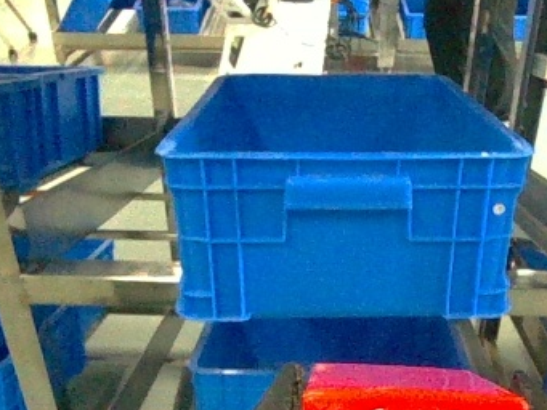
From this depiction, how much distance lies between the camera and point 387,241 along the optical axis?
1.825 feet

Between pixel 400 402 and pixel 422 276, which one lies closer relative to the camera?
pixel 400 402

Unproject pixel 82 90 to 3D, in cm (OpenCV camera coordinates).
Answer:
(-32.5, -19.4, 116.1)

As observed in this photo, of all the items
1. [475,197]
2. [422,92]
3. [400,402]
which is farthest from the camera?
[422,92]

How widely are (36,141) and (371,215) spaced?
0.671 metres

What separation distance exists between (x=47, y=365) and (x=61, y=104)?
18.52 inches

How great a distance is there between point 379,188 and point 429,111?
38.6 cm

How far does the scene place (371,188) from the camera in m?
0.525

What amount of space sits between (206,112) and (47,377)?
0.378m

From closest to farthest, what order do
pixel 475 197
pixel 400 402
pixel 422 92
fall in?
pixel 400 402
pixel 475 197
pixel 422 92

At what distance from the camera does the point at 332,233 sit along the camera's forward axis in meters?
0.554

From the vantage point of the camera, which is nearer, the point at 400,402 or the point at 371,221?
the point at 400,402

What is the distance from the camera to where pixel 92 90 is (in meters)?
1.201

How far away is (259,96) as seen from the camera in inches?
35.11

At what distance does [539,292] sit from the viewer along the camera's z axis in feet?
2.129

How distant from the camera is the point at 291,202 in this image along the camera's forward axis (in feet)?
1.749

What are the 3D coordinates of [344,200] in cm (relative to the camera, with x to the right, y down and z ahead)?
(5.8, -0.3, 53.0)

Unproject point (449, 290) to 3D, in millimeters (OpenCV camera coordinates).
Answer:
(161, 79, 574)

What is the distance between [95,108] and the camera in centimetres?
121.9

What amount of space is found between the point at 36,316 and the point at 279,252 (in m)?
0.362

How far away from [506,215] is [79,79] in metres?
0.822

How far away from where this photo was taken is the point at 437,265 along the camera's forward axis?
1.858 ft

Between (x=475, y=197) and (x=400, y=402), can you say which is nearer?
(x=400, y=402)
